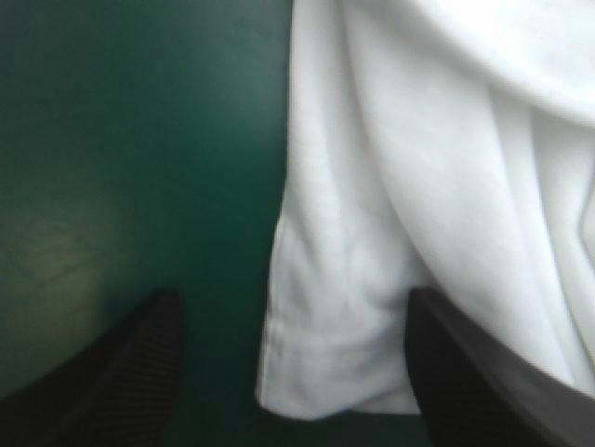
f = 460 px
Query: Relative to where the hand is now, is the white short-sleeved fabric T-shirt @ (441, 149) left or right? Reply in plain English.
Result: In the photo, the white short-sleeved fabric T-shirt @ (441, 149) is found to the right of the gripper.
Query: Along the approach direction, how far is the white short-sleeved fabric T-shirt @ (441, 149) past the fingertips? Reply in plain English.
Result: The forward offset of the white short-sleeved fabric T-shirt @ (441, 149) from the gripper's fingertips along the gripper's axis is 7 mm.
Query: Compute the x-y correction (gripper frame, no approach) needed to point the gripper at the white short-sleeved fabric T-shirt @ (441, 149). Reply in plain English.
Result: Aligning the claw with the white short-sleeved fabric T-shirt @ (441, 149) in the tool frame takes 34 mm to the right and 44 mm up.
